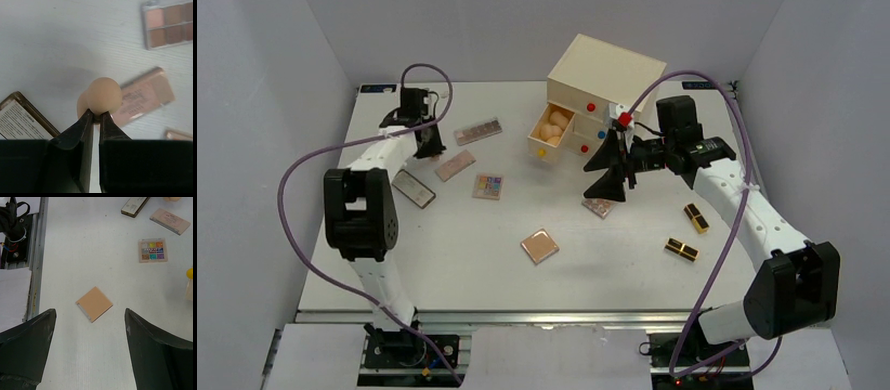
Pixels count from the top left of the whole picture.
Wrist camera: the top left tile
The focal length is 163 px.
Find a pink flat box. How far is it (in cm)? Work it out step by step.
Position in the image: (146, 96)
Endpoints: (130, 80), (147, 113)
Apparent size = √((147 − 130)² + (113 − 80)²) = 37 px
Actual size ≈ 4.7 cm
Distance = focal length × actual size ÷ apparent size = 163 × 4.7 ÷ 37 = 20.7 cm
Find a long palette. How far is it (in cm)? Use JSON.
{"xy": [189, 19], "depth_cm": 18.5}
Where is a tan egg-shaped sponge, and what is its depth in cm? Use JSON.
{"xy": [104, 94], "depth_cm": 13.4}
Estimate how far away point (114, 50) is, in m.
0.193
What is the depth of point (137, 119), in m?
0.217
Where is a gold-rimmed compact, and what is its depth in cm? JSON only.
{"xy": [20, 116], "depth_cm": 19.6}
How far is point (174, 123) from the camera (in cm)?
22.2
